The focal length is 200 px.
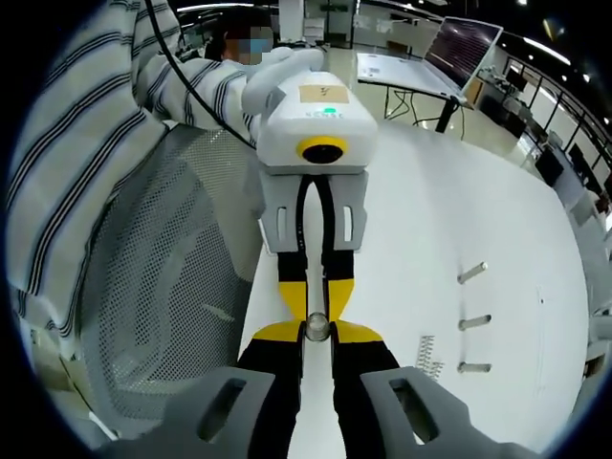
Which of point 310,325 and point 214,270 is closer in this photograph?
point 310,325

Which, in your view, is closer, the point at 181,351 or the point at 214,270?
the point at 181,351

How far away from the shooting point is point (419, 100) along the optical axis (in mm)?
648

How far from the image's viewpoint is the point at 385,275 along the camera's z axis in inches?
9.91

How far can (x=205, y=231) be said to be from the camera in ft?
0.757

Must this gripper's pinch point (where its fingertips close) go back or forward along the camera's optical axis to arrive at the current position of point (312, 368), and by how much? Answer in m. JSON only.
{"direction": "forward", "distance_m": 0.070}

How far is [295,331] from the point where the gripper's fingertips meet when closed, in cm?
3.4

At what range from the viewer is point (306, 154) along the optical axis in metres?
0.103

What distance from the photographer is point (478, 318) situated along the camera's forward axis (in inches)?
6.85

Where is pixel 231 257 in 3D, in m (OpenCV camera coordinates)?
(-0.115, 0.034, 0.266)

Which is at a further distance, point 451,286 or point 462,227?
point 462,227

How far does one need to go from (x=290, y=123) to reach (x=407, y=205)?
0.925 ft

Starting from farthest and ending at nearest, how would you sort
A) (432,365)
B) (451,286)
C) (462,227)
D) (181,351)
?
(462,227) → (451,286) → (432,365) → (181,351)

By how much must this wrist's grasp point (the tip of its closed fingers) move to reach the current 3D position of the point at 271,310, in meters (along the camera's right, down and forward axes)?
(-0.057, 0.032, 0.106)

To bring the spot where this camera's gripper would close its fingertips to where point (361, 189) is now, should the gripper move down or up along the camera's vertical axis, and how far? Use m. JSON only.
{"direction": "up", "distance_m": 0.095}

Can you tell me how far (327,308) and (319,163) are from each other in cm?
10.5

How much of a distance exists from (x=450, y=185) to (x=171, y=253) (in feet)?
1.585

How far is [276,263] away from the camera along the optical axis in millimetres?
262

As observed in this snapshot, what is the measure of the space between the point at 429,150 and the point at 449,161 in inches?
2.24

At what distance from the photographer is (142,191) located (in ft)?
0.505

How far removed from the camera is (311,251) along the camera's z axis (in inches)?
10.64

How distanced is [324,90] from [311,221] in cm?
21.7

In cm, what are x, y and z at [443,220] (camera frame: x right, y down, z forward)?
(22.1, -2.2, 29.7)

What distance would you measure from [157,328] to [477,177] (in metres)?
0.648

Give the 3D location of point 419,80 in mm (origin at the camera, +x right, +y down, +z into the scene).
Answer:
(250, -363, 330)

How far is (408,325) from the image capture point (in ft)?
0.712

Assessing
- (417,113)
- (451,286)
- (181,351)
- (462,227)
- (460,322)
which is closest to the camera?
(181,351)
